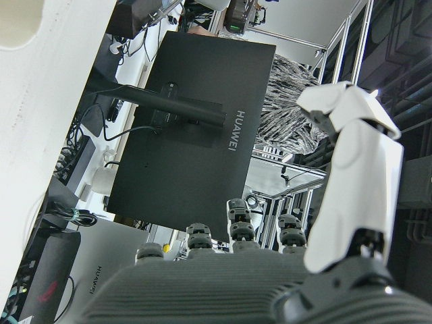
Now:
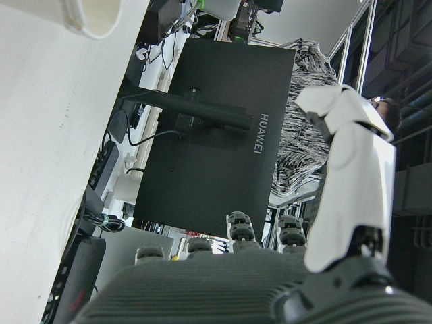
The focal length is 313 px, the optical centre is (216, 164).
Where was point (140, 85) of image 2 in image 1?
[116, 79]
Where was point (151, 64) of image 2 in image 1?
[131, 56]
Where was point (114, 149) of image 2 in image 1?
[89, 143]
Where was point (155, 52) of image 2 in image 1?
[136, 44]
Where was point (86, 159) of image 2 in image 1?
[46, 157]
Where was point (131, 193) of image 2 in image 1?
[109, 186]
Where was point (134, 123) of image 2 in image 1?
[112, 117]
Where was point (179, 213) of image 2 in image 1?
[152, 209]
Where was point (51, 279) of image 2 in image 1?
[14, 273]
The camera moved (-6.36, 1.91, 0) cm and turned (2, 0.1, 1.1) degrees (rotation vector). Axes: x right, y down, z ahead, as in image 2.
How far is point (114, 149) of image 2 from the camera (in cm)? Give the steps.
In image 1: (89, 143)
Lens distortion: small
With the camera's turn undone = (89, 143) rotated by (-2, -0.1, -1.1) degrees = (88, 156)
Parallax in x = 88 - 114 = -26 px
Pixels from centre = 88 - 216 = -128 px
Depth = (focal length * move right - pixels from centre * move ahead) / parallax = (313 * (-6.36) - (-128) * 0) / (-26) = (-1990.68 - 0) / (-26) = -1990.68 / (-26) = 76.6 cm
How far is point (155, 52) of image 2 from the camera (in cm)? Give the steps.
In image 1: (136, 44)
Lens distortion: small
With the camera's turn undone = (136, 44) rotated by (-2, -0.1, -1.1) degrees = (134, 58)
Parallax in x = 134 - 155 = -21 px
Pixels from centre = 134 - 216 = -82 px
Depth = (focal length * move right - pixels from centre * move ahead) / parallax = (313 * (-6.36) - (-82) * 0) / (-21) = (-1990.68 - 0) / (-21) = -1990.68 / (-21) = 94.8 cm
